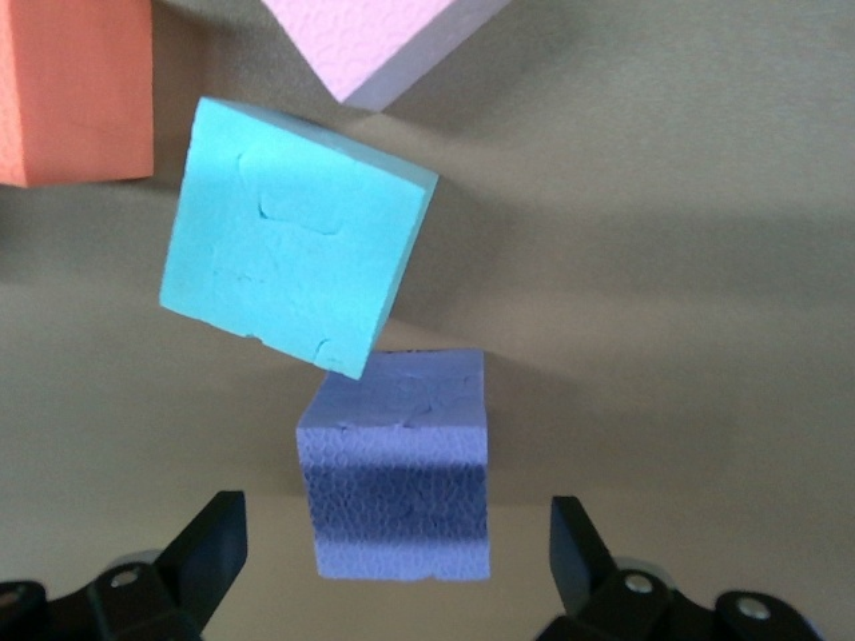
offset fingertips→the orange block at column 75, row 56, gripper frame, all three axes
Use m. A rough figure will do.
left 0.09, up 0.14, back 0.01
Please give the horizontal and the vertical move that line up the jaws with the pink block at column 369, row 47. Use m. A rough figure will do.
left 0.00, up 0.13
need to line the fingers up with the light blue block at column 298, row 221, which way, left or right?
left
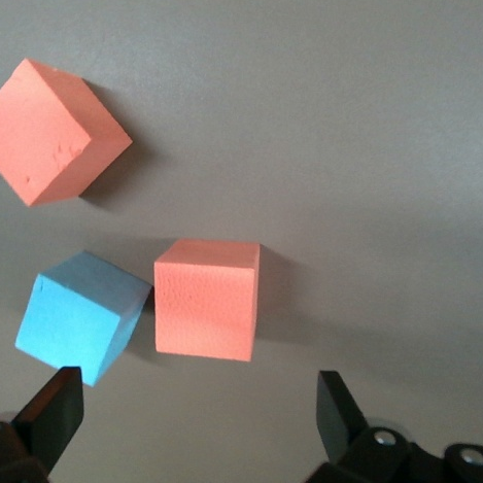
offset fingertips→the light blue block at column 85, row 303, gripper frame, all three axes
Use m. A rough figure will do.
left 0.08, up 0.01, forward 0.09
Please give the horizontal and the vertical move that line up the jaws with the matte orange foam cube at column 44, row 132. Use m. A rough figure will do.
left 0.10, up 0.12
